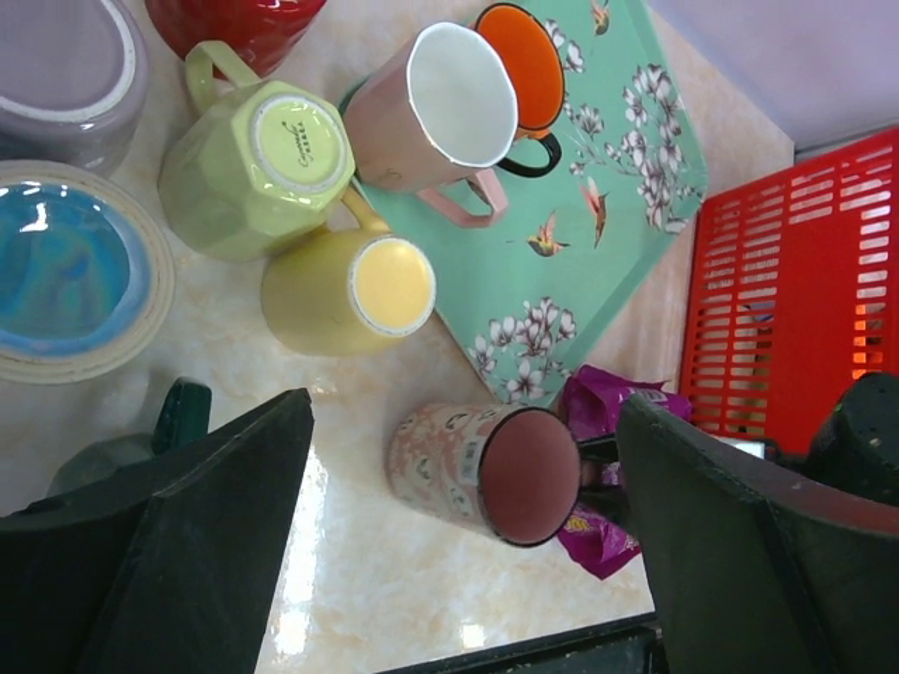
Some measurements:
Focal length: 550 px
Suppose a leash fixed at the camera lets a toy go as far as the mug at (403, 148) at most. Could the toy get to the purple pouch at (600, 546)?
no
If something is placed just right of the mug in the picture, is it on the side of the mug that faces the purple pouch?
yes
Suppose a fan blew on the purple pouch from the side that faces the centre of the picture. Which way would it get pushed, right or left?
right
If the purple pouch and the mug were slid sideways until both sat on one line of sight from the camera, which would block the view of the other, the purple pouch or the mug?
the mug
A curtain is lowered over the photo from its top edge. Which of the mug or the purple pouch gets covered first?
the mug
